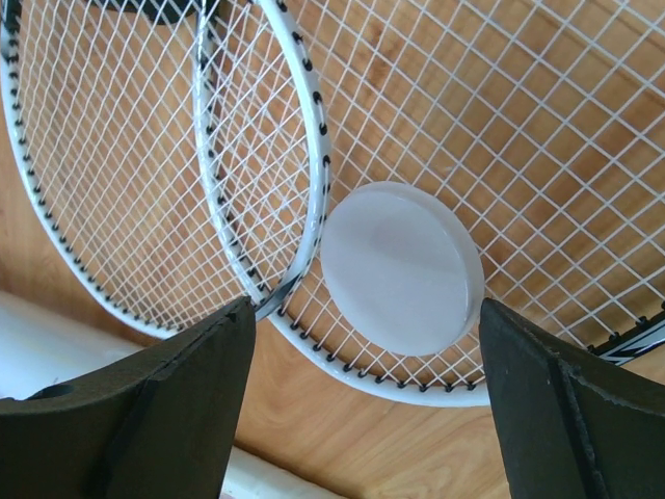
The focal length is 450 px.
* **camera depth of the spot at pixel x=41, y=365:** 11.5 inches
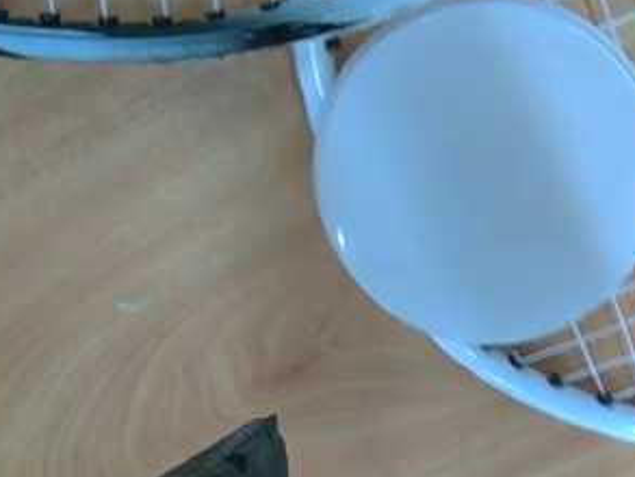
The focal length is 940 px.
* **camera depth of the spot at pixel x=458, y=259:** 7.0 inches
